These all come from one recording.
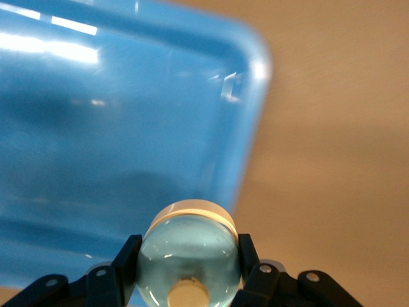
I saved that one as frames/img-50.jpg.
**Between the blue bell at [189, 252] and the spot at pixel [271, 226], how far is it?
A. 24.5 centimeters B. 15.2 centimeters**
B.

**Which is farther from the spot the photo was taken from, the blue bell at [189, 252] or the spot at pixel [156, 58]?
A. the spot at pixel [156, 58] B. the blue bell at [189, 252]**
A.

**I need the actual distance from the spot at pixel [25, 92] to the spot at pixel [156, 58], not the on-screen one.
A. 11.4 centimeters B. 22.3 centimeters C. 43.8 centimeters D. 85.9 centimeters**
A.

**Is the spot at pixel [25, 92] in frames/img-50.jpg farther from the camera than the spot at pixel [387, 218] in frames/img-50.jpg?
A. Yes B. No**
B.

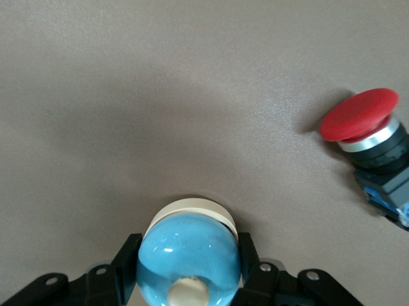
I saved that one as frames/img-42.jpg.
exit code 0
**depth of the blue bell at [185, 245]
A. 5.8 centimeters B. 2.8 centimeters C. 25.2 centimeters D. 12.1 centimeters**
D.

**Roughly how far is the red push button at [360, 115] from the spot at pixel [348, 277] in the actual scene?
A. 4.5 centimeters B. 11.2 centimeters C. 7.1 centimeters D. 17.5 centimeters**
B.

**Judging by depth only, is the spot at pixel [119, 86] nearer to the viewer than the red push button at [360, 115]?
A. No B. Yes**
A.

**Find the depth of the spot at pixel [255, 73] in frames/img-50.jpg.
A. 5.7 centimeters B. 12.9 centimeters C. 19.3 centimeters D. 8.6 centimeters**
C.

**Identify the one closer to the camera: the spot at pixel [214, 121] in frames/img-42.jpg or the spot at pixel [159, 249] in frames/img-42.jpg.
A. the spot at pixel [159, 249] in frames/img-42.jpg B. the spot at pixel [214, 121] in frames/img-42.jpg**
A.

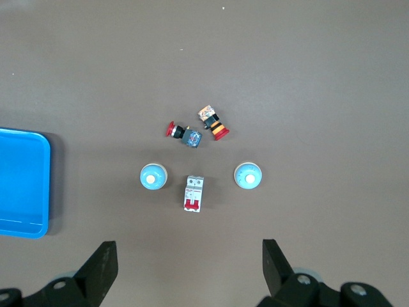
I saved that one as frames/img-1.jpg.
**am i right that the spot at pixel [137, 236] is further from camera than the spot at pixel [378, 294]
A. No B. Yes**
B.

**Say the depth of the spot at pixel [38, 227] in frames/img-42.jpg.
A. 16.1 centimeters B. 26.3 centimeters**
A.

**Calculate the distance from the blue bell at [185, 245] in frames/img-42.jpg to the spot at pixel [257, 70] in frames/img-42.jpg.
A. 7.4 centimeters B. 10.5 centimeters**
B.

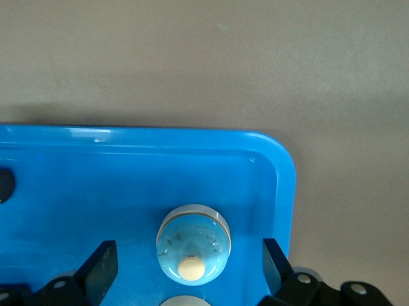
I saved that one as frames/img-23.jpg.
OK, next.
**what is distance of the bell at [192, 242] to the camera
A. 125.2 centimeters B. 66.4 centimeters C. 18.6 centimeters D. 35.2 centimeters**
C.

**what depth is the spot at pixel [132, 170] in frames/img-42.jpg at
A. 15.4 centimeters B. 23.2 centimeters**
A.

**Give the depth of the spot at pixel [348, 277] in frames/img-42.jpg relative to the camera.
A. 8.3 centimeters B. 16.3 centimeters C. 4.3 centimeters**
B.

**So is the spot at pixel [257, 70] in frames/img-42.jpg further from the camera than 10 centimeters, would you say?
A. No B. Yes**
B.

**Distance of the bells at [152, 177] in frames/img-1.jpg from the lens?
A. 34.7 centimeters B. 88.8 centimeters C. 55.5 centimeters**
C.

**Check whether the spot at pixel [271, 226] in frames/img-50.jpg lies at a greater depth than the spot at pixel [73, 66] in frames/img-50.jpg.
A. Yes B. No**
A.

